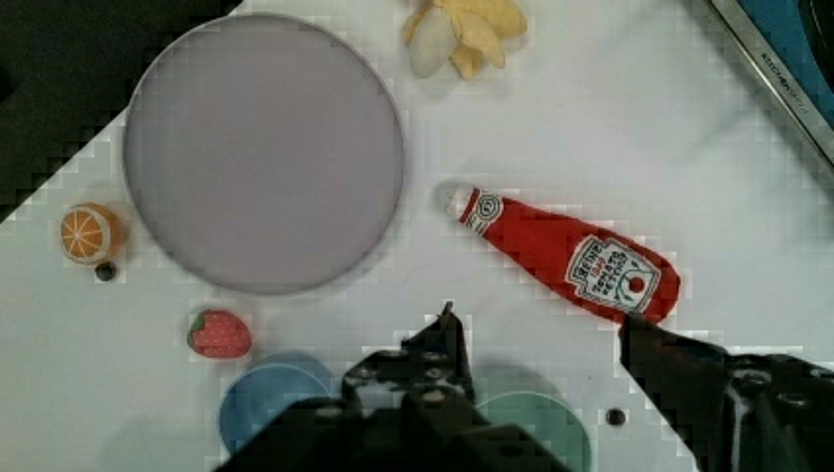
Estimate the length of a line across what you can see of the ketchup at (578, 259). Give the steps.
True span ≈ 20.5 cm
Edge pixels: (468, 204), (672, 306)
Apparent span = √((672 - 468)² + (306 - 204)²) = 228 px
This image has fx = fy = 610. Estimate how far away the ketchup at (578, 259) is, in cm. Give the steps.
Depth = focal length · true span / apparent span = 610 · 20.5 / 228 = 54.8 cm
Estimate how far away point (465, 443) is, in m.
0.086
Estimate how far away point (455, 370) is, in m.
0.126
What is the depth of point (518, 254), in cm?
55.5
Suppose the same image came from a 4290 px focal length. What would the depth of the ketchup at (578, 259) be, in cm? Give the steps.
Depth = focal length · true span / apparent span = 4290 · 20.5 / 228 = 385.7 cm
